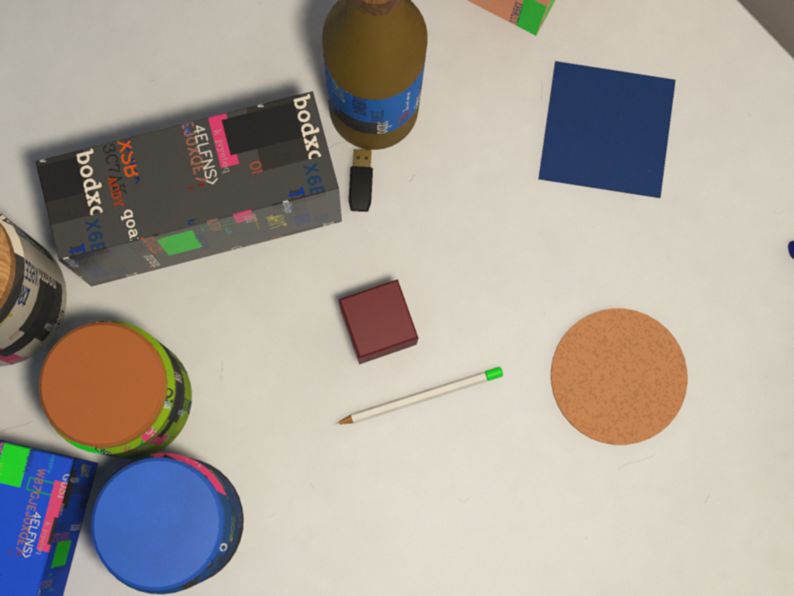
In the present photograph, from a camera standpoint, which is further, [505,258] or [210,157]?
[505,258]

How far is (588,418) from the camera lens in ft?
2.94

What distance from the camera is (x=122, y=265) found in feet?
2.84

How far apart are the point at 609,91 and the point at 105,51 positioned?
0.34 metres

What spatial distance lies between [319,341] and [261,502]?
109mm

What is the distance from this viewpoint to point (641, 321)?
35.61 inches

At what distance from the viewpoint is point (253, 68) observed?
0.93 meters

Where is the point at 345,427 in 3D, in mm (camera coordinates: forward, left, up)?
(894, 33, -83)

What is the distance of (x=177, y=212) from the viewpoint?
81.3 centimetres

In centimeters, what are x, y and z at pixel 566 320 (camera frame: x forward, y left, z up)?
(90.8, -11.1, -1.4)

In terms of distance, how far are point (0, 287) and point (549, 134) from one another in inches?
14.60

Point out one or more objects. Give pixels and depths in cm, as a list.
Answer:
- plug [360, 181]: 90.9 cm
- jar [115, 390]: 78.8 cm

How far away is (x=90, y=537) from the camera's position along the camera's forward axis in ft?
2.89

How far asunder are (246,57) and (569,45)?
217 mm

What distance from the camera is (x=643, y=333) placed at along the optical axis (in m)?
0.90

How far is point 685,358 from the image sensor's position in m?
0.90

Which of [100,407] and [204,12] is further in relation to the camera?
[204,12]
